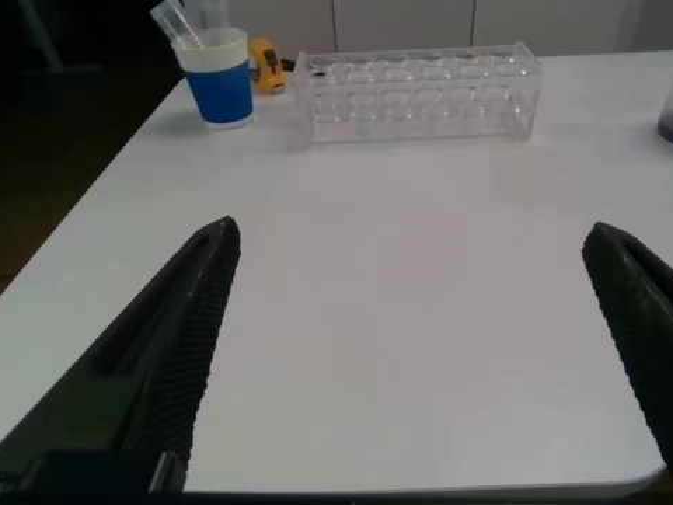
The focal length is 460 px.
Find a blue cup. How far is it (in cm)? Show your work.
Location: (216, 65)
Opposite edges: (193, 92), (248, 68)
Span in the image = sqrt((248 - 193)**2 + (92 - 68)**2) = 60 px
Actual span ~ 6.4 cm
Distance from the camera = focal length * actual span / span in the image = 460 * 6.4 / 60 = 49.1 cm
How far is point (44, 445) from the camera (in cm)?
6.4
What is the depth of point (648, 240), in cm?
34.0
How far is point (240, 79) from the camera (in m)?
0.484
